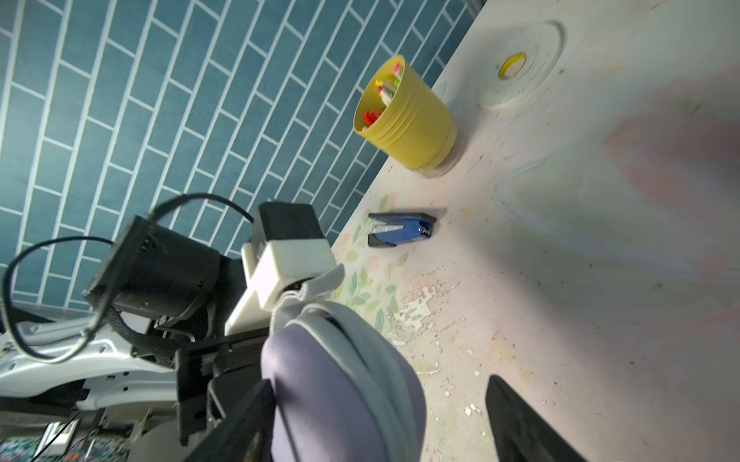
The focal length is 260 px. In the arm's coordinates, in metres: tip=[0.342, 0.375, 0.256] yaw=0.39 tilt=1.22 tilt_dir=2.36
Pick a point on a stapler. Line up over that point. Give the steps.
Stapler: pixel (402, 228)
Spot straight below the gripper: (375, 387)
Gap right in the image ≈ -0.157 m, after correcting for the viewing angle (in raw pixels, the point is right of the landing spot)
Gap up in the image ≈ 0.255 m
Image right, in the arm's axes = (cos(yaw), sin(yaw)) = (cos(0.39), sin(0.39)) = (0.925, 0.380)
Image up, in the arm's axes = (-sin(yaw), cos(yaw)) = (-0.380, 0.925)
Move = gap right * image right + gap up * image up = -0.157 * (0.925, 0.380) + 0.255 * (-0.380, 0.925) = (-0.242, 0.176) m
Goal = tip + move = (0.342, 0.375) + (-0.242, 0.176) = (0.100, 0.551) m
Distance to move = sqrt((-0.242)^2 + 0.176^2) = 0.299 m
Lined up to begin with (within 0.02 m)? 0.299 >= 0.02, so no
